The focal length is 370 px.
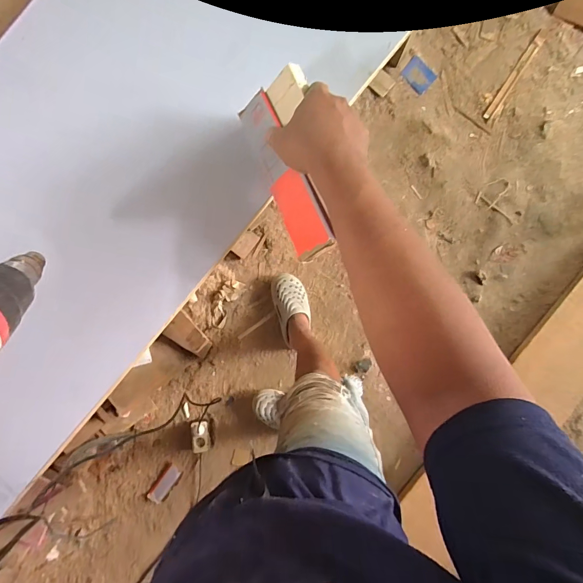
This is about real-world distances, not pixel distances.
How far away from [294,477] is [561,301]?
1.29m

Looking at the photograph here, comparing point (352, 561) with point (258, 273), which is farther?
point (258, 273)

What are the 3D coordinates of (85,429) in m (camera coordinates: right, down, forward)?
(-0.720, 0.482, 1.281)

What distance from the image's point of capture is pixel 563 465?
216 mm

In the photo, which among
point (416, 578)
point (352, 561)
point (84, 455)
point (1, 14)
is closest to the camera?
point (416, 578)

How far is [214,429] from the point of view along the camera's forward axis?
1.38 metres

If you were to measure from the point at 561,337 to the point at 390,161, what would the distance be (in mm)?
897

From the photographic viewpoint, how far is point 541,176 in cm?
138.9

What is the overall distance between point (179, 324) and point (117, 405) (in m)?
0.38

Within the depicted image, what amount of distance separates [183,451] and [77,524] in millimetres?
482

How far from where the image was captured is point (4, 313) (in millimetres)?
332

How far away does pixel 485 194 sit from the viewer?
141.4 cm

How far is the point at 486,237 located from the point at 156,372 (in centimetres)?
133.4

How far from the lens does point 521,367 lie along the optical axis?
142.5 centimetres

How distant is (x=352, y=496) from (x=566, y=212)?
1.40 m

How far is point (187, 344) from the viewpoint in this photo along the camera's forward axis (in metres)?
1.24

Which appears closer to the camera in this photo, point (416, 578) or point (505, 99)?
point (416, 578)

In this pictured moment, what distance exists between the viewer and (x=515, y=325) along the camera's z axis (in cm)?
122.3

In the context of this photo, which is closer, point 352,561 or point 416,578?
point 416,578

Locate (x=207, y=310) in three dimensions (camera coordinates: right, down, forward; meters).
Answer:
(-0.313, 0.070, 1.368)

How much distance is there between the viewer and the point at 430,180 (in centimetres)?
140.2

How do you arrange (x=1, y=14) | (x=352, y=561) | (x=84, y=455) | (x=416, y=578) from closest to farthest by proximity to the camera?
1. (x=416, y=578)
2. (x=352, y=561)
3. (x=1, y=14)
4. (x=84, y=455)

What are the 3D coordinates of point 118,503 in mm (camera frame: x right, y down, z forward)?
(-643, 788, 1361)
